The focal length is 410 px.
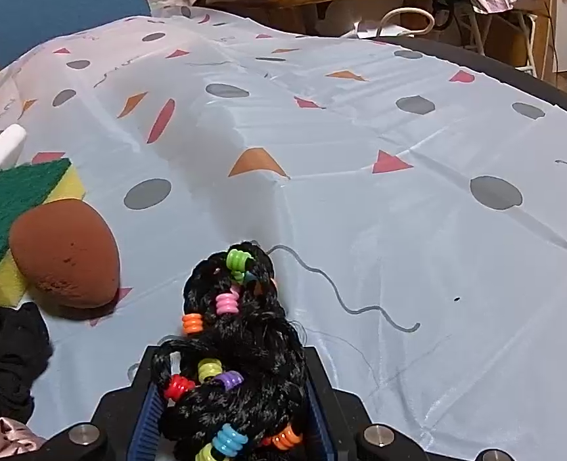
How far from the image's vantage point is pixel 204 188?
213mm

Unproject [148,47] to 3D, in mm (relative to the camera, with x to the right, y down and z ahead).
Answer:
(-156, -223, 433)

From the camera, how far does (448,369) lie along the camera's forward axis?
124 millimetres

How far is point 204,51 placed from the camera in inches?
15.63

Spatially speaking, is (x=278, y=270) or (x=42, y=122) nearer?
(x=278, y=270)

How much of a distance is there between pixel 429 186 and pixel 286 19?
0.680 meters

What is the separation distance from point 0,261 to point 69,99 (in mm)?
236

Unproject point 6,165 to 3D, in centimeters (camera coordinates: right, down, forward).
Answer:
(-19.9, -5.0, 24.1)

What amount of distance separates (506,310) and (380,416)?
0.071 meters

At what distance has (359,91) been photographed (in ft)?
1.033

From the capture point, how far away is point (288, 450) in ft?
0.303

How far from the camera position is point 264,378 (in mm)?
96

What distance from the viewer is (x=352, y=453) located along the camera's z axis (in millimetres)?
74

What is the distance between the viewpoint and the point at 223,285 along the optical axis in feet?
0.416

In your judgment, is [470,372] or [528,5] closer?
[470,372]

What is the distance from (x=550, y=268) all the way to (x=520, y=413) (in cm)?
7.6

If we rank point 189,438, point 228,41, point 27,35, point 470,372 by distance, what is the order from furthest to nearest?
1. point 27,35
2. point 228,41
3. point 470,372
4. point 189,438
